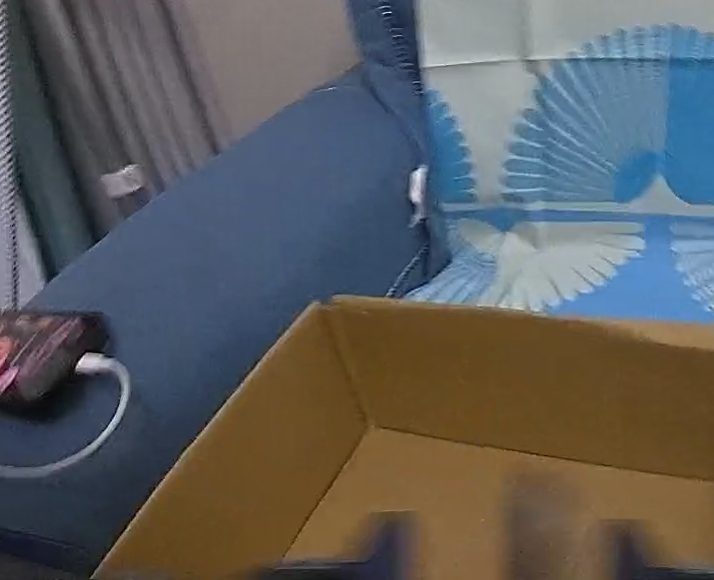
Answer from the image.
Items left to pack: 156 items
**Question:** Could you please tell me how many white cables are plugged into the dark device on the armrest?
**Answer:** There is one white cable plugged into it.

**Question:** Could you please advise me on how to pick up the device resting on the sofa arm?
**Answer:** Please hold it gently by its sides and take care not to tug on the attached cable.

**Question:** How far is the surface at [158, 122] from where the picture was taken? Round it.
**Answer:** About 40 inches

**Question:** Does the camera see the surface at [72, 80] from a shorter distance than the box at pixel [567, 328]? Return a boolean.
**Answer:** False

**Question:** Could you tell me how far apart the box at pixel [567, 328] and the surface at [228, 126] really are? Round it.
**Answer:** About 34 inches

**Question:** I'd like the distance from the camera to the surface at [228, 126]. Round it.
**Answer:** About 45 inches

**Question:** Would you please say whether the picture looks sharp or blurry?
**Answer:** The picture is somewhat blurry, especially in the foreground along the bottom edge.

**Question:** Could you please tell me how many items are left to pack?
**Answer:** There are 156 items left to pack.

